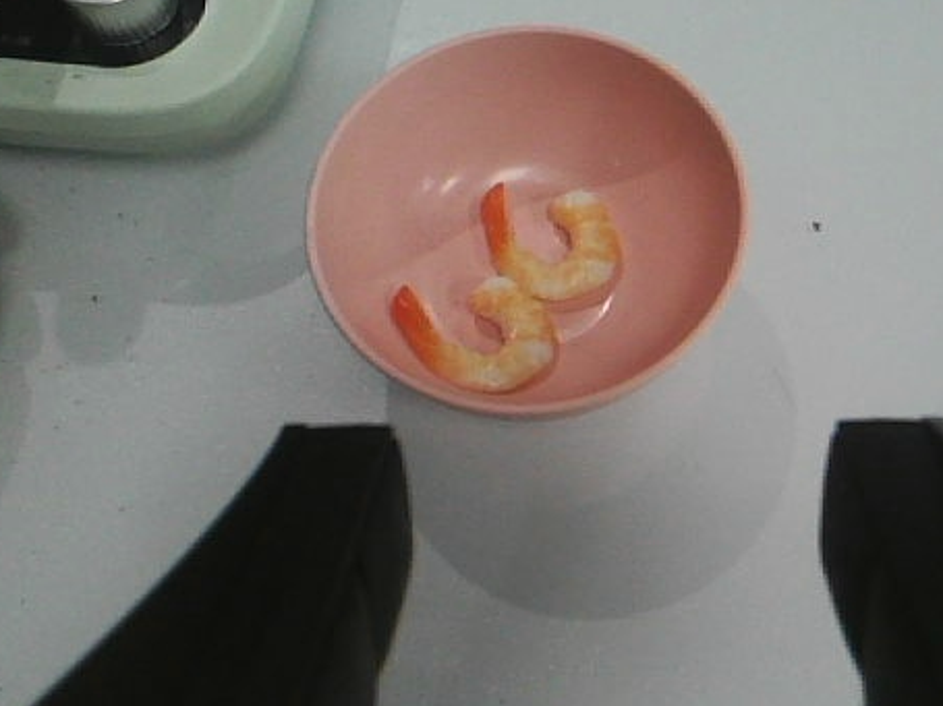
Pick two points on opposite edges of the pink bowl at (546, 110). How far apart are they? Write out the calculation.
Actual span ~ 13.1 cm
Edges: (307, 221), (745, 221)
Span in the image = 745 - 307 = 438 px
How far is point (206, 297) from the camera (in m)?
0.359
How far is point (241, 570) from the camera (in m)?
0.086
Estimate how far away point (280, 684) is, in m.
0.075
